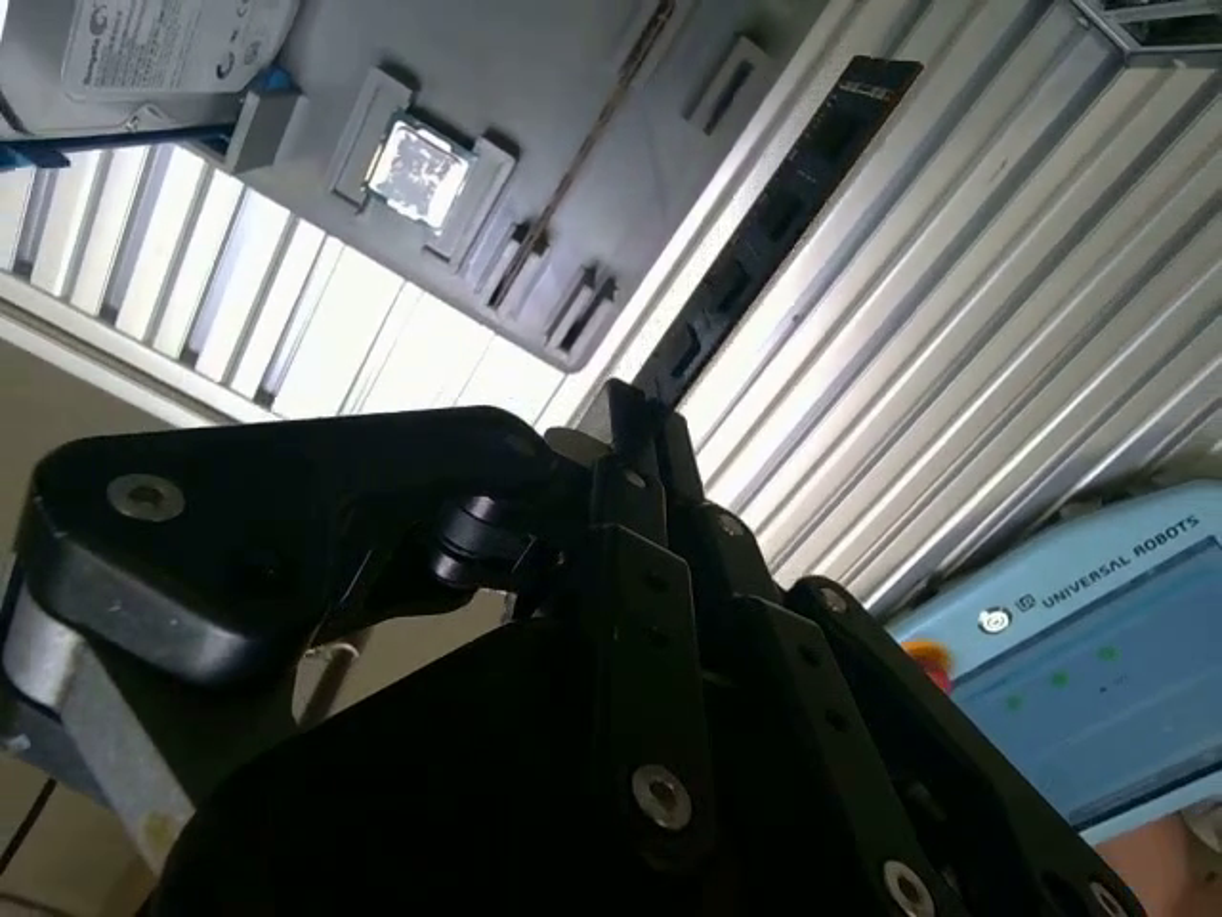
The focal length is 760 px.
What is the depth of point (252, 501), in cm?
7.8
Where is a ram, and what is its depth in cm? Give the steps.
Location: (785, 211)
Endpoints: (649, 394), (889, 61)
Size in the image = sqrt((889 - 649)**2 + (394 - 61)**2) = 410 px
Real size ~ 7.4 cm
Distance = focal length * real size / size in the image = 760 * 7.4 / 410 = 13.7 cm
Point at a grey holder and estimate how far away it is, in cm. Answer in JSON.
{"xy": [552, 134], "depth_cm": 30.9}
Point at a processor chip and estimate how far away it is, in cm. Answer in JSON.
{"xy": [417, 170], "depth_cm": 30.7}
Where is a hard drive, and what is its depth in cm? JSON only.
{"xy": [153, 50], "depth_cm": 22.0}
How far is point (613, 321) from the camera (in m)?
0.349
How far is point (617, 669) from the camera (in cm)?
7.3
